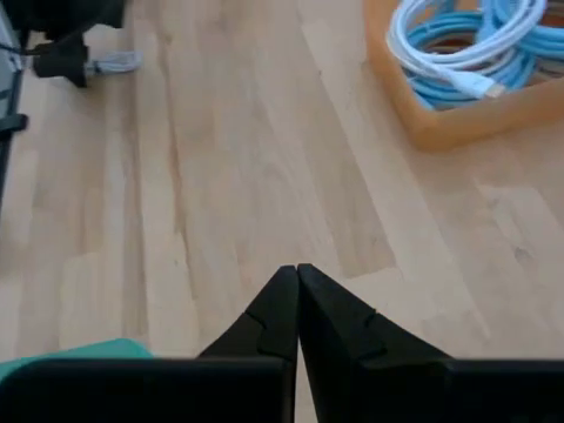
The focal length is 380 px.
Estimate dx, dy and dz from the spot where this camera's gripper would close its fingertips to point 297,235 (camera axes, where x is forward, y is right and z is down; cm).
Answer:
(26.0, 1.1, 0.4)

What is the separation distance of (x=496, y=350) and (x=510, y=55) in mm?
259

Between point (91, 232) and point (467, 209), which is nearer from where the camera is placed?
point (467, 209)

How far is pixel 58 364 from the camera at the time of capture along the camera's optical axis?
0.033 m

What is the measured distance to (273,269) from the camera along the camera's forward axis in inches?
14.05

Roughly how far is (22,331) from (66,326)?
49 millimetres

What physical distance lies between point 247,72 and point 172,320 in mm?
320

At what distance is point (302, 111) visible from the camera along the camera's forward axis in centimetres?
44.3

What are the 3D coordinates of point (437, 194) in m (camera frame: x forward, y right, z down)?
(0.369, 0.146, -0.016)

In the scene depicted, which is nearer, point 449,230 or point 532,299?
point 532,299

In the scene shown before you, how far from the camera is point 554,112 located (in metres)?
0.373

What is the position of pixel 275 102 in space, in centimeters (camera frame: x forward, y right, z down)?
(45.6, -0.8, -13.0)

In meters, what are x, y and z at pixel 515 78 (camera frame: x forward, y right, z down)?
(0.359, 0.212, -0.122)

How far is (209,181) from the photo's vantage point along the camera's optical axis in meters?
0.416

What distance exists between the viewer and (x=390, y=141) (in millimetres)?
405

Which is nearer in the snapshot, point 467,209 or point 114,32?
point 467,209

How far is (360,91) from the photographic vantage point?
44.4 centimetres

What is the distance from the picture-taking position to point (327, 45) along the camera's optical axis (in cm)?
48.9

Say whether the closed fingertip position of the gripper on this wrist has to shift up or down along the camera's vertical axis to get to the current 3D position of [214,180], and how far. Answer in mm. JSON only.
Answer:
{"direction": "up", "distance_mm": 53}

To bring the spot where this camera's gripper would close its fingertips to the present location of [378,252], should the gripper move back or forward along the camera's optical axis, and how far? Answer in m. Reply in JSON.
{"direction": "forward", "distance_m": 0.241}

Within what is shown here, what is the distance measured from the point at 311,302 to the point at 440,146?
0.345 metres

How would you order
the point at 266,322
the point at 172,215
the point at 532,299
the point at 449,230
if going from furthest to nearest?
the point at 172,215 → the point at 449,230 → the point at 532,299 → the point at 266,322

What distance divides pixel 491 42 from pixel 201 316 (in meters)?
0.349

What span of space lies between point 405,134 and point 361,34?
168 mm

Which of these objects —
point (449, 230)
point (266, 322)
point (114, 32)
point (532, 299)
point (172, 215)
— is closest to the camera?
point (266, 322)

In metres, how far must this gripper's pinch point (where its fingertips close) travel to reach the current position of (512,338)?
0.272

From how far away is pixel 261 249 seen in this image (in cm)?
36.8
